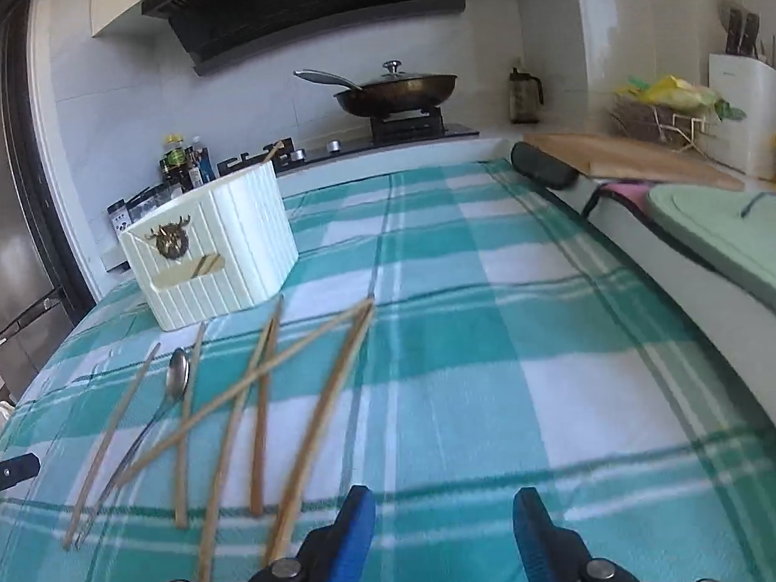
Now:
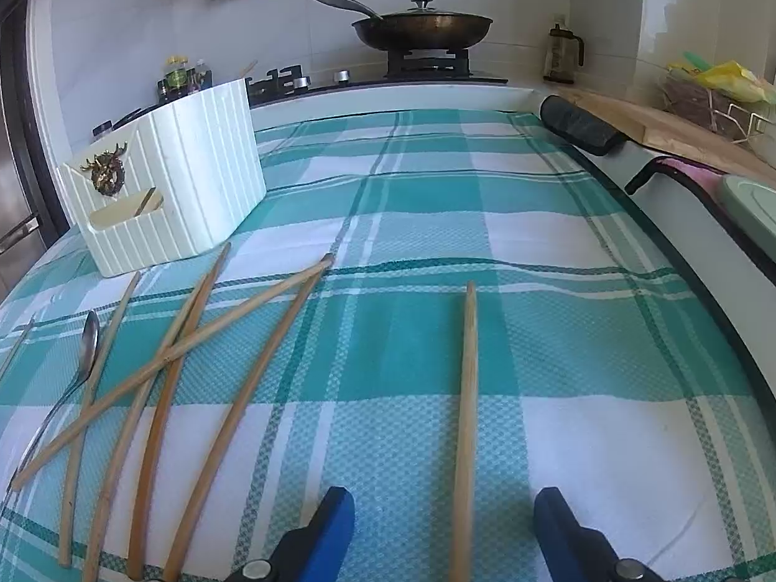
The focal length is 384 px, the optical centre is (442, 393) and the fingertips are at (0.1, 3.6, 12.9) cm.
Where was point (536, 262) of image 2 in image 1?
[522, 280]
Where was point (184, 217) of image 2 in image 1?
[243, 275]
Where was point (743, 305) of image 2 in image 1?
[674, 281]
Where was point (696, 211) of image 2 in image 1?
[631, 222]
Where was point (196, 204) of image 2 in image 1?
[252, 264]
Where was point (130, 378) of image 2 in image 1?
[226, 391]
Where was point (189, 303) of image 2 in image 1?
[263, 337]
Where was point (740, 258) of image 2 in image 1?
[667, 249]
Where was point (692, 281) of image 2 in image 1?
[639, 273]
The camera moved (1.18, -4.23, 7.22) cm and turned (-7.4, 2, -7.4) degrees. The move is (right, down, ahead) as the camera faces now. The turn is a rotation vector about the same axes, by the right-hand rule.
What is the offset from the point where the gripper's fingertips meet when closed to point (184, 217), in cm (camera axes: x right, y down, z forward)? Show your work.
Same point in image 1: (243, 275)
Lens distortion: too large to triangulate
Depth: about 20.8 cm
Right of the camera: about -18.5 cm
Down from the camera: about -12.7 cm
From the fingertips = (right, down, depth) - fingertips = (-18.5, -12.7, 20.8) - (0.1, 3.6, 12.9) = (-18.6, -16.3, 7.9) cm
Between the fingers? no
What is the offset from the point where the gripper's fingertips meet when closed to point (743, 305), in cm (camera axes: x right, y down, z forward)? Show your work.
Same point in image 1: (674, 281)
Lens distortion: too large to triangulate
Depth: about 14.4 cm
Right of the camera: about 15.1 cm
Down from the camera: about -4.4 cm
From the fingertips = (right, down, depth) - fingertips = (15.1, -4.4, 14.4) - (0.1, 3.6, 12.9) = (15.0, -8.0, 1.5) cm
Between the fingers? no
